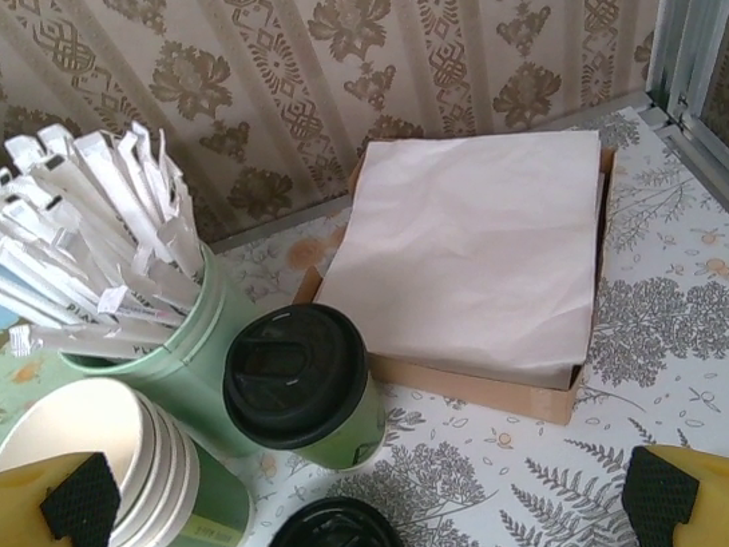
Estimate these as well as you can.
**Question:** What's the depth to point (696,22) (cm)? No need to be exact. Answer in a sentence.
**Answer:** Seen from the camera, point (696,22) lies at a depth of 45 cm.

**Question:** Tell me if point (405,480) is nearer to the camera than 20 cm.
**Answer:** No.

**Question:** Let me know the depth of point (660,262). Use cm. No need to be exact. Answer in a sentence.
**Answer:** In this image, the depth of point (660,262) is roughly 40 cm.

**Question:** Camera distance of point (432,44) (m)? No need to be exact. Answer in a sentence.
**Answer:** In this image, the depth of point (432,44) is roughly 0.45 m.

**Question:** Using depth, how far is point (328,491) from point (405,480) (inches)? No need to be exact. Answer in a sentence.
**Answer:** Taking depth into account, point (328,491) and point (405,480) are 2 in apart.

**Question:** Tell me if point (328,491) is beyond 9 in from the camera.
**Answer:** Yes.

